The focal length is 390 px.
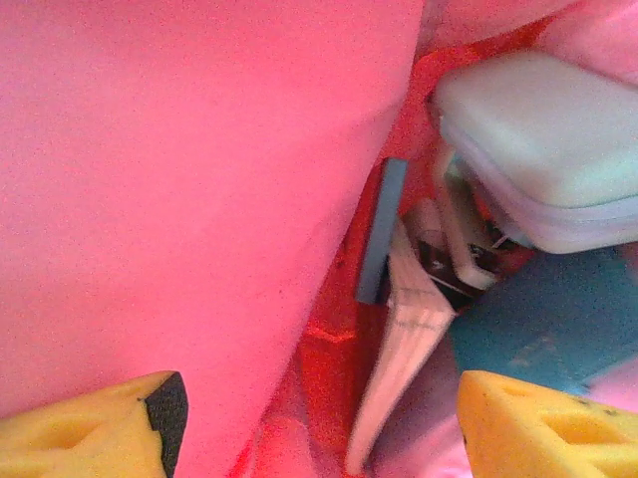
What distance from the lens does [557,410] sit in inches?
2.77

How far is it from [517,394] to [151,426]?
7.3 cm

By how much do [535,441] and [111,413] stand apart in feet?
0.239

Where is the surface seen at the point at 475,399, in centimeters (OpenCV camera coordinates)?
(3.4, 3.4, 8.4)

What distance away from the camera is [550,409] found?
0.070 metres

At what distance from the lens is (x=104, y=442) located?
0.062 m

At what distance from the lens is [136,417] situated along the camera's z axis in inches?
2.80

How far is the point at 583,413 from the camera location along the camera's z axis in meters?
0.070

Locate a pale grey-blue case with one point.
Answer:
(538, 149)

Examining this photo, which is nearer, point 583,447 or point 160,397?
point 583,447

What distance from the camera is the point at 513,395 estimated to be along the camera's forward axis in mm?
77

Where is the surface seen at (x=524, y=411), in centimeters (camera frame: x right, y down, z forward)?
(3.7, 3.0, 6.9)

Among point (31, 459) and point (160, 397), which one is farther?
point (160, 397)

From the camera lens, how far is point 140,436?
0.237ft

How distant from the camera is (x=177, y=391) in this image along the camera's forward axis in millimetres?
90
